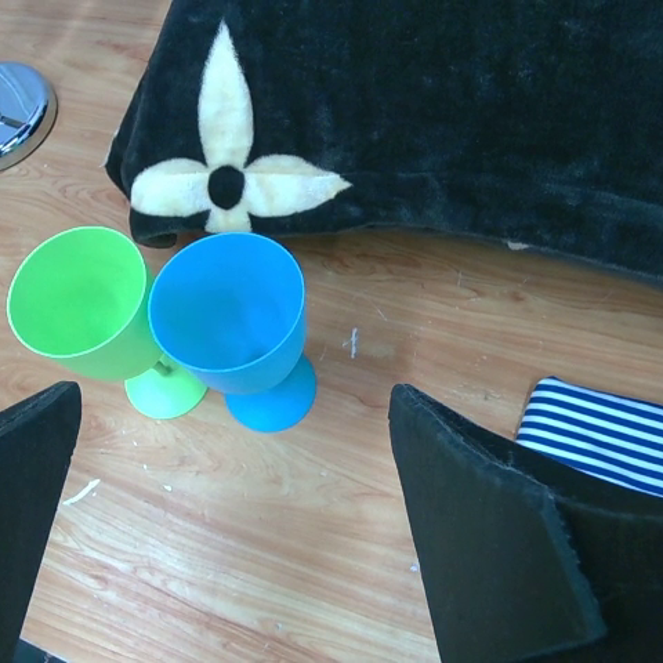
If you tore the picture into two strips with a vertical tear separating the blue cup @ (x=227, y=300) from the green cup @ (x=80, y=290), which strip would the green cup @ (x=80, y=290) be on, the left or right strip?

Left

In a Ken Burns effect going from the green cup @ (x=80, y=290) to the blue cup @ (x=227, y=300), does the view drift left or right?

Right

